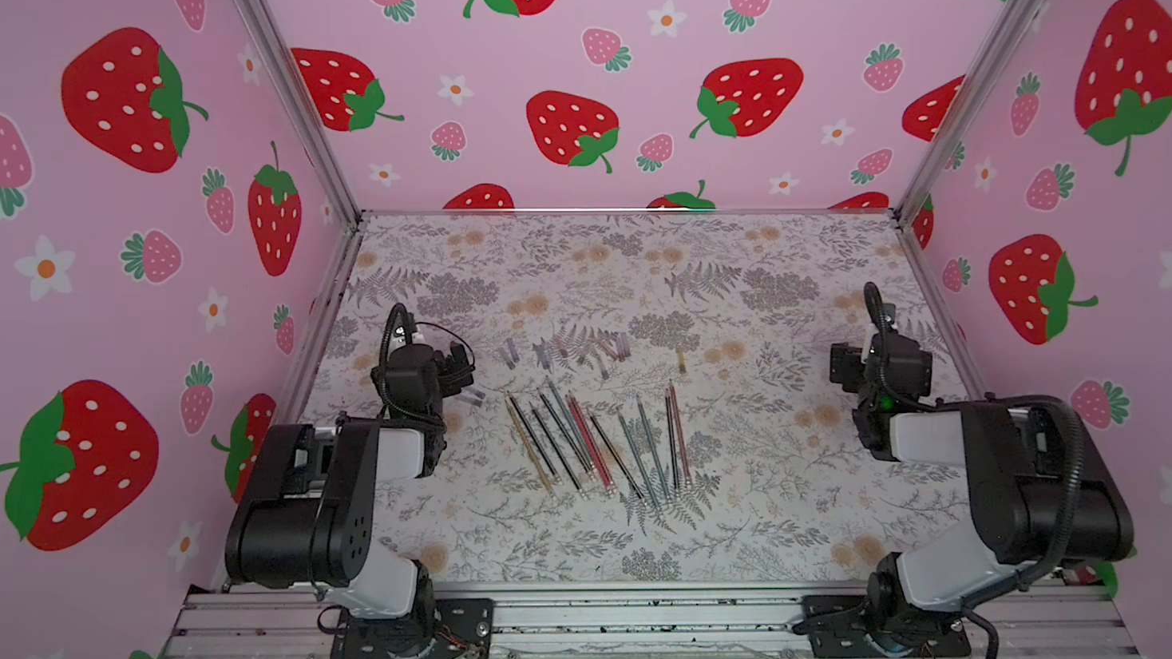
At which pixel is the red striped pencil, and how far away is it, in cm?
(604, 470), 89.0 cm
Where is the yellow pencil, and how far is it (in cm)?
(516, 417), 94.9 cm
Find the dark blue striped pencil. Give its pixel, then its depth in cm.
(532, 408), 95.8 cm
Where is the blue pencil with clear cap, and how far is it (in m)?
(583, 450), 0.910 m
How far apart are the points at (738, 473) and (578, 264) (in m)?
0.488
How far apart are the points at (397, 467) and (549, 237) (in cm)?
65.2
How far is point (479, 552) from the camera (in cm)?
82.1
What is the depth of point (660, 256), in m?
1.174
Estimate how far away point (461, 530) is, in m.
0.840
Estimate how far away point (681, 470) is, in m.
0.892
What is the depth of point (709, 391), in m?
0.984
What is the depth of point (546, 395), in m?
0.974
